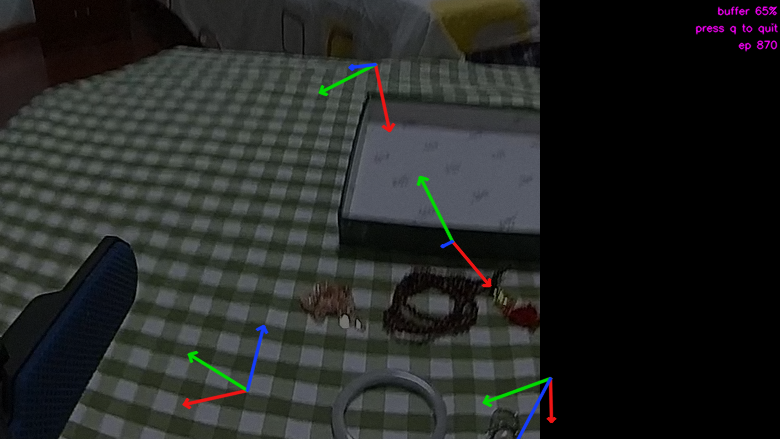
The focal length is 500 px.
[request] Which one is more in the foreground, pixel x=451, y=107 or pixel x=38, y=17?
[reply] Pixel x=451, y=107.
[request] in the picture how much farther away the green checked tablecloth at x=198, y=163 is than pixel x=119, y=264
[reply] 388 millimetres.
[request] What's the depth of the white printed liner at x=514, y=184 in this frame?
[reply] 439 millimetres.
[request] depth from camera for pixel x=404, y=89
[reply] 604 millimetres.
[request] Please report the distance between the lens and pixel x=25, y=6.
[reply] 2153 millimetres.
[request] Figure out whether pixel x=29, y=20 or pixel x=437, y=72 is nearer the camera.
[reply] Pixel x=437, y=72.
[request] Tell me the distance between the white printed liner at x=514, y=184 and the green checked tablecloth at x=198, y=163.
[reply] 315 millimetres.
